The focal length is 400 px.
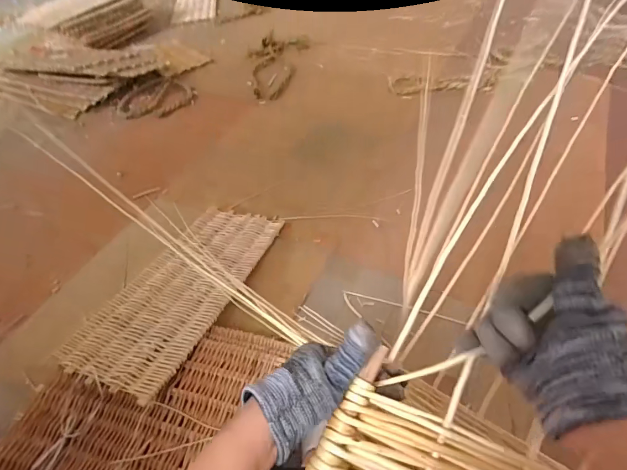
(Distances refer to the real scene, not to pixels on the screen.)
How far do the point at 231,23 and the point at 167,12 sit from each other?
380mm

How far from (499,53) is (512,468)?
5.149 ft

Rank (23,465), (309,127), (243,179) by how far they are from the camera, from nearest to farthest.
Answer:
(23,465), (243,179), (309,127)

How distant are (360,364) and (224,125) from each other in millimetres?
1259

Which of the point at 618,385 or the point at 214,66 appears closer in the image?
the point at 618,385

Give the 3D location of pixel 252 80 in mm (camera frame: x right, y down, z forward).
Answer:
(-238, -602, 1540)

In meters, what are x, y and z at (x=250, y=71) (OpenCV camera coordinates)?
(-0.254, -0.656, 1.585)

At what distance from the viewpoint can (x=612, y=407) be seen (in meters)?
0.215

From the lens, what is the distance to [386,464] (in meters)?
0.289

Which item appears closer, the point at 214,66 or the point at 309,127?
the point at 309,127

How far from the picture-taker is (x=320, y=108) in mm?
1418

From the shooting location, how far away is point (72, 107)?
151.1cm

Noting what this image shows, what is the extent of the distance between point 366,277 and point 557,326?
685 mm

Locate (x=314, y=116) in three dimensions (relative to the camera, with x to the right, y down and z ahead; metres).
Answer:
(0.003, -0.418, 1.398)

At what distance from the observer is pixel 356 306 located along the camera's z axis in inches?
35.12

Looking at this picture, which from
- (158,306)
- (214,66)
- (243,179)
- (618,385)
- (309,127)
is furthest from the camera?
(214,66)

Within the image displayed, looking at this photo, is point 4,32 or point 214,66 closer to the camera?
point 214,66

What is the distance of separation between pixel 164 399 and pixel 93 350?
175 millimetres

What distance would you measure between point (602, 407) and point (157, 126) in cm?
148.4

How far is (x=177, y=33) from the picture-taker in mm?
1849

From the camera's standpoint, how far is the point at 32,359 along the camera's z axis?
860 millimetres

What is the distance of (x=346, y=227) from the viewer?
41.26 inches

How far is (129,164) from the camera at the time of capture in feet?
4.225
